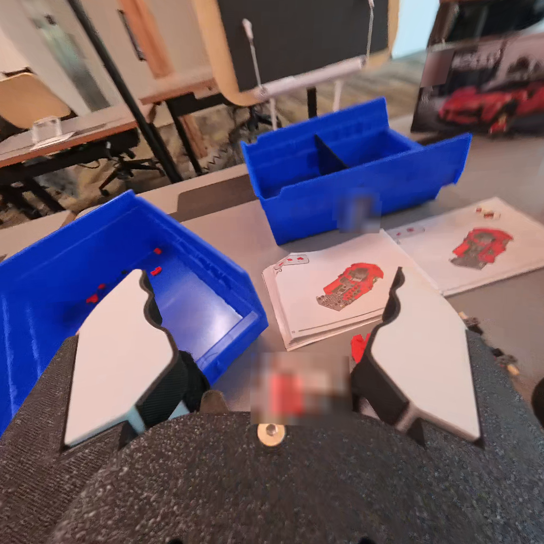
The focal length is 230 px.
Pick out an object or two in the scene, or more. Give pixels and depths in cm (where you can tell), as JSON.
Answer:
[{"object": "open instruction booklet", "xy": [338, 294], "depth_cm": 29.2}, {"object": "divided blue bin", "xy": [353, 191]}]

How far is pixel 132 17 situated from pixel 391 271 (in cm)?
265.4

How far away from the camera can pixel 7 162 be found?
4.377ft

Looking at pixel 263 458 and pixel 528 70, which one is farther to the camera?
pixel 528 70

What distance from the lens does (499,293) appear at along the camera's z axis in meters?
0.257

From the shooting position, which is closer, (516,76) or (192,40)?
(516,76)

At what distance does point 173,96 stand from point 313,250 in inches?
59.72

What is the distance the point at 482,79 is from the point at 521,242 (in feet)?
1.188

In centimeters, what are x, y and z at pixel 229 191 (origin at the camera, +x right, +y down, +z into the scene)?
(-9.8, -18.4, 52.4)

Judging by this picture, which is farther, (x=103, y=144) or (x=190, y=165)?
(x=190, y=165)

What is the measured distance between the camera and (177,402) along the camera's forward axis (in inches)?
2.92

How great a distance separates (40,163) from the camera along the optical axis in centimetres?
145.5

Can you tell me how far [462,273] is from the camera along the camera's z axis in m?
0.280

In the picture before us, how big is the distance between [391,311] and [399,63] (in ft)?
16.919

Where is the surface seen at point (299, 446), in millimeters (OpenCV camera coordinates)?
(6, 36, 47)

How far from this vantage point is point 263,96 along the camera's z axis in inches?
16.44

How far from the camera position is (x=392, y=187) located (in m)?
0.327

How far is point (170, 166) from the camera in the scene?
150.8cm
